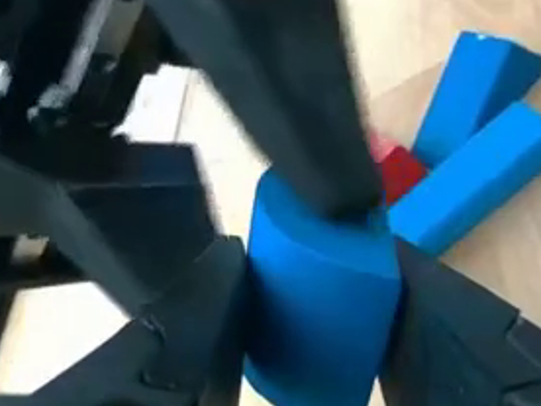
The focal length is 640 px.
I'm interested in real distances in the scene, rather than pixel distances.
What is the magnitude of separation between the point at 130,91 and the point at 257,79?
8.0cm

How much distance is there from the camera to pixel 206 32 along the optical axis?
0.096 metres

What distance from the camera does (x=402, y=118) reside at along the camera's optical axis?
1.001 feet

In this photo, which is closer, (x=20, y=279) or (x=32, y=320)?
(x=20, y=279)

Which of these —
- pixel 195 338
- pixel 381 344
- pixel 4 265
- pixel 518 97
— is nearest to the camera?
pixel 195 338

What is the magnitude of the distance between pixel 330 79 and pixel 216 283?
0.124 ft

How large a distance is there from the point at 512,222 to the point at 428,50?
0.118m

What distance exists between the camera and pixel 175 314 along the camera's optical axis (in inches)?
2.96

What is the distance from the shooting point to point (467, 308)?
0.077 metres

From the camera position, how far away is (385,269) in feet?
0.284

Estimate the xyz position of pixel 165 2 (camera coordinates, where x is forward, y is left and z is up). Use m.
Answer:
(0.100, 0.017, 0.032)

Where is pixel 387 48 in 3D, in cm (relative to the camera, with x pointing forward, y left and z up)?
(34.2, -6.3, 8.4)

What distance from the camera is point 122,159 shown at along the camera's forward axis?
0.154 m

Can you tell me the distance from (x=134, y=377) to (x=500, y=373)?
36 millimetres

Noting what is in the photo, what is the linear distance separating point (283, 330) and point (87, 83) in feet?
0.285

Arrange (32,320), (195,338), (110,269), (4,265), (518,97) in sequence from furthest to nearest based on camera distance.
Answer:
(32,320) > (518,97) > (4,265) > (110,269) > (195,338)

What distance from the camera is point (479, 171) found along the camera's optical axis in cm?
24.2

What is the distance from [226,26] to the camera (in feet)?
0.307

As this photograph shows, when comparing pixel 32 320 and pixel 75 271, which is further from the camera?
pixel 32 320

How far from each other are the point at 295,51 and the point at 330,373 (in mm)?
48

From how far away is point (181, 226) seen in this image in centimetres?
14.2

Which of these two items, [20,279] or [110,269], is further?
[20,279]

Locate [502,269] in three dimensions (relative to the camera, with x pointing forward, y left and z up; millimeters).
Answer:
(231, -83, -24)
